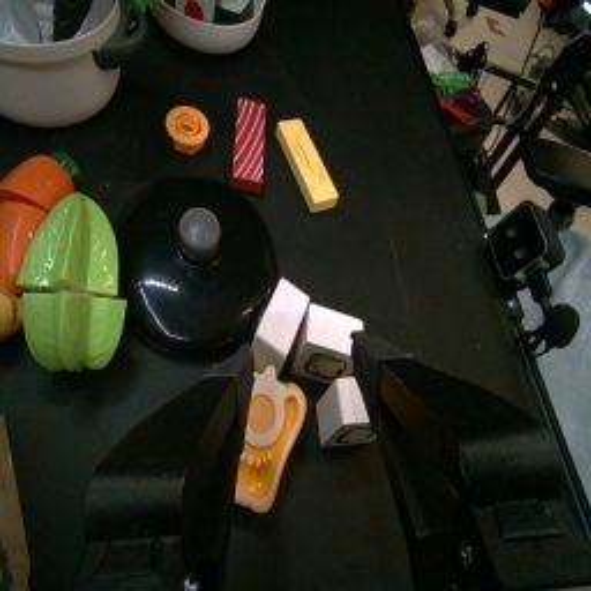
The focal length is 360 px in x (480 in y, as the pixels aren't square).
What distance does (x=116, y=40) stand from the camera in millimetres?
261

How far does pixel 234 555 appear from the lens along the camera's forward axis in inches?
8.32

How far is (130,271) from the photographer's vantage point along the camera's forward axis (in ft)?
0.764

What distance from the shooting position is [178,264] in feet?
0.777

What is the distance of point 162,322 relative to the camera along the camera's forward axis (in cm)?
23.0

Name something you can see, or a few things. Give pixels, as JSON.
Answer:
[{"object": "yellow stick", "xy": [308, 162]}, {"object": "green starfruit", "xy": [75, 282]}, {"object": "black lid", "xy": [199, 255]}]

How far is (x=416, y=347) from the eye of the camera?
304 mm

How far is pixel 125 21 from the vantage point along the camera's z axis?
0.880ft

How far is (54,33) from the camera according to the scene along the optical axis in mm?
270
